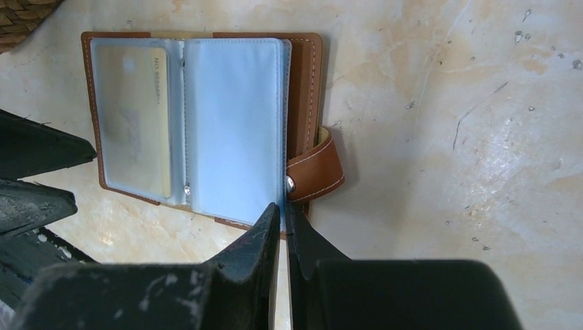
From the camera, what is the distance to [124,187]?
0.638 feet

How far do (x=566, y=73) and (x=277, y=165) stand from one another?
0.115 metres

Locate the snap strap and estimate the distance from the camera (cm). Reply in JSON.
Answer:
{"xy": [318, 168], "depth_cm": 13.6}

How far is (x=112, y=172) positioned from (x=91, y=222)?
71mm

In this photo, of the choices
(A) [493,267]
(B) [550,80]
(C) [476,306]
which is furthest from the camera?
(A) [493,267]

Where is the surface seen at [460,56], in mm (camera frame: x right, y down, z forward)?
(66, -43, 115)

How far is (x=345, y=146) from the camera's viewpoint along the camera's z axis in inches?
5.53

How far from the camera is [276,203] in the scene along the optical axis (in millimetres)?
147

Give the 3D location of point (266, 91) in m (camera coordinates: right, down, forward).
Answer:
(-0.012, -0.035, 0.137)

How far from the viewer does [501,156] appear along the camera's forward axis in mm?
116

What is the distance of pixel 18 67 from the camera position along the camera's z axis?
9.00 inches

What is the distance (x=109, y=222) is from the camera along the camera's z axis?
227mm

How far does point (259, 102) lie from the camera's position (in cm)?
13.9

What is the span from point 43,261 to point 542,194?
37.6 cm

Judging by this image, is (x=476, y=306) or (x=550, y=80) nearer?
(x=476, y=306)

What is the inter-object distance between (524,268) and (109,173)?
23.5 centimetres

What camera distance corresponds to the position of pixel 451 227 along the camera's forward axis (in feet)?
0.425

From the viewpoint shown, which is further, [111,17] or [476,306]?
[111,17]
